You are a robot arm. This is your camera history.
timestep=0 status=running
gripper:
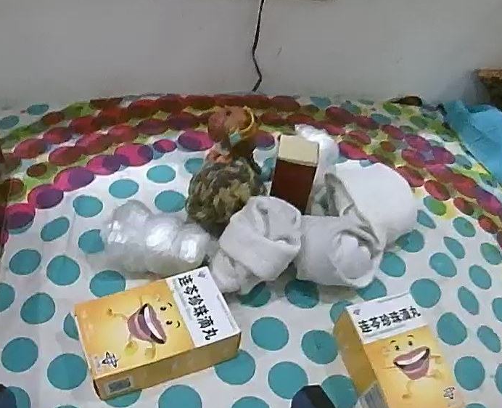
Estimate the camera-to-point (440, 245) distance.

0.347 metres, roughly.

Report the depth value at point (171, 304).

The camera is 0.244 metres from point (171, 304).

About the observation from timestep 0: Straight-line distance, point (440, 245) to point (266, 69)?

About 0.254 metres apart.

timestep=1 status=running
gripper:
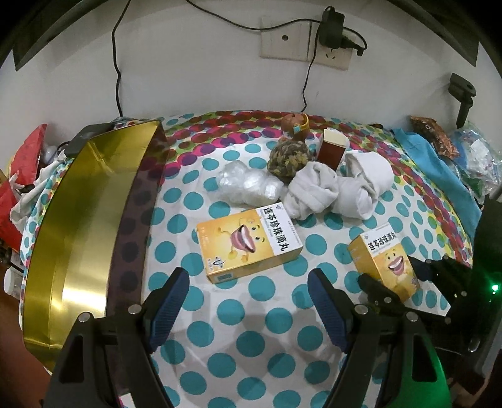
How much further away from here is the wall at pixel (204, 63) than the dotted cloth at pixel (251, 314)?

0.105 metres.

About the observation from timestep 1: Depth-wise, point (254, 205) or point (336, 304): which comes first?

Point (336, 304) is nearer the lens.

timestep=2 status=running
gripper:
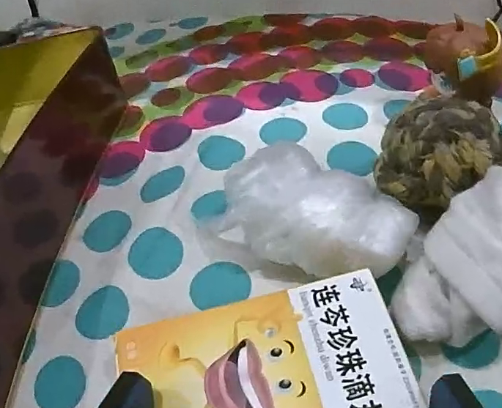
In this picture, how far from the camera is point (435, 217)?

About 0.181 metres.

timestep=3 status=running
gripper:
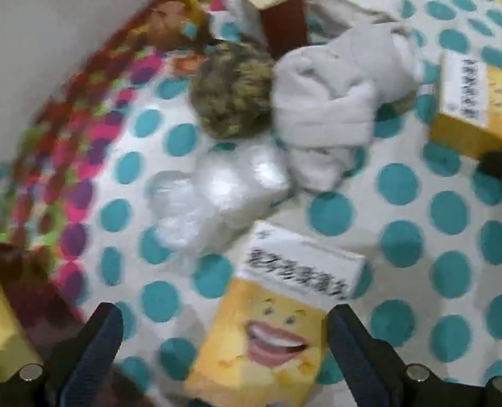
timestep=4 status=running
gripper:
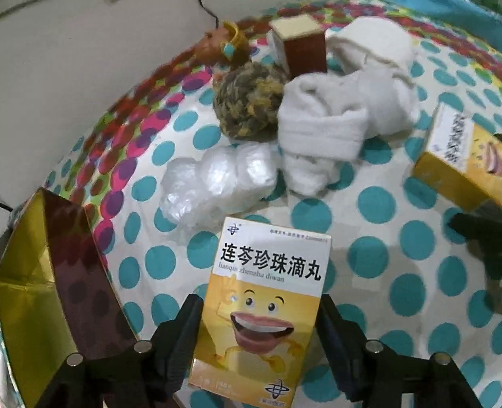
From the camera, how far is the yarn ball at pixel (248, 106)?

Around 0.138 metres.

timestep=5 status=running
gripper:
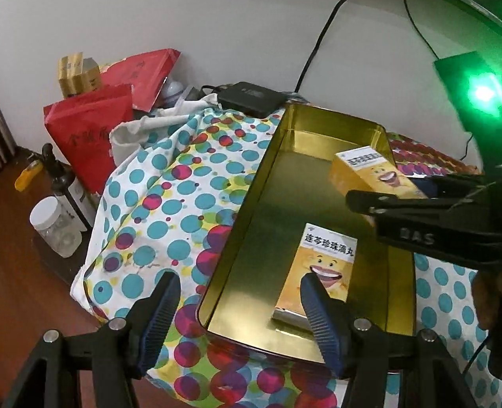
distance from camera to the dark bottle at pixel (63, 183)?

Its depth is about 0.326 metres.

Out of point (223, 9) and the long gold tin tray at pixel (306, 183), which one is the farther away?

I'd go with point (223, 9).

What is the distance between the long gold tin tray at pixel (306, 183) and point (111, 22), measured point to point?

roughly 0.670 metres

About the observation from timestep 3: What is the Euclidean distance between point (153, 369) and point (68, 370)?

Looks like 0.105 metres.

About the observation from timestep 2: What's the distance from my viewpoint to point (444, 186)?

The depth is 0.152 metres.

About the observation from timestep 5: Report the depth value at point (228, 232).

0.250 metres, roughly.

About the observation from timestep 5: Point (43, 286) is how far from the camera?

Roughly 0.729 metres from the viewpoint.

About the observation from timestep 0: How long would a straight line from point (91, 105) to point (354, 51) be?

I get 0.290 metres.

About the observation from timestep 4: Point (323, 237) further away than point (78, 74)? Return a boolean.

false

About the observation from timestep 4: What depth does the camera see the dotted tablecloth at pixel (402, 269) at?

Somewhere near 0.116 metres.

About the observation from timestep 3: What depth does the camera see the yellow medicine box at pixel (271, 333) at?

It's about 0.124 metres away.

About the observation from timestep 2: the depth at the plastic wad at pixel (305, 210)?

The plastic wad at pixel (305, 210) sits about 0.151 metres away.

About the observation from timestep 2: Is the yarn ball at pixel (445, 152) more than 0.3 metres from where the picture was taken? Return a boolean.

false

